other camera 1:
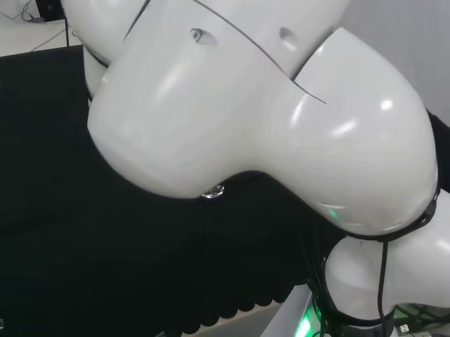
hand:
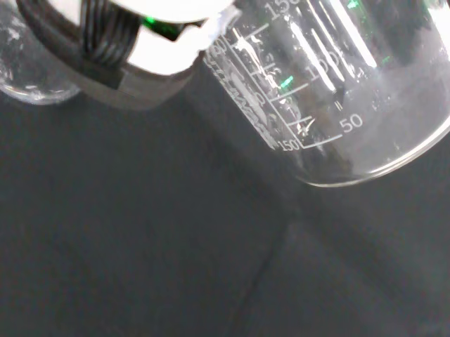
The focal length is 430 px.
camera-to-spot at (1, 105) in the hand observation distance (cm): 22.4
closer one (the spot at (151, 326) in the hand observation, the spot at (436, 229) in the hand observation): spot at (151, 326) in the hand observation
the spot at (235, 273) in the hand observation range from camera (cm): 29.4
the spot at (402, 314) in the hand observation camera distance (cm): 39.0
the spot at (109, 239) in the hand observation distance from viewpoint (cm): 24.7
